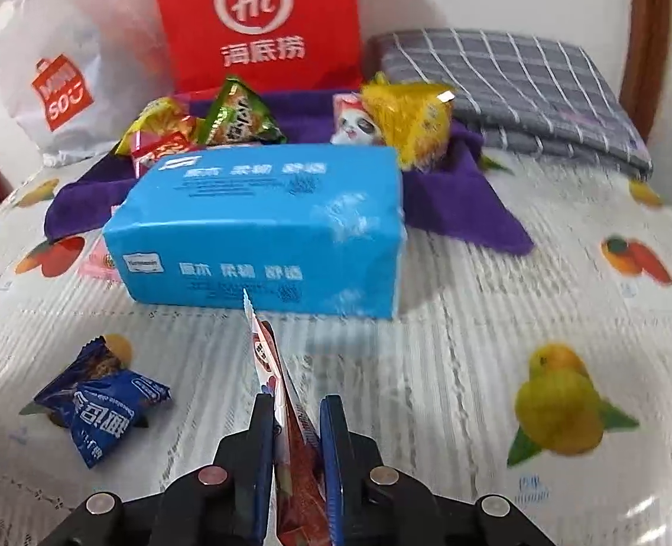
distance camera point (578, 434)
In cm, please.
13.1 centimeters
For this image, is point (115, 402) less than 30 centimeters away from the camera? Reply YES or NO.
YES
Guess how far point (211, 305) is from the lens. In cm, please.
19.3 centimeters
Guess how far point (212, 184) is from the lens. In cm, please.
17.7 centimeters
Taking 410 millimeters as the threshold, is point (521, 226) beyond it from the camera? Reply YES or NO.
NO
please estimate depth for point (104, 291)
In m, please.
0.210 meters
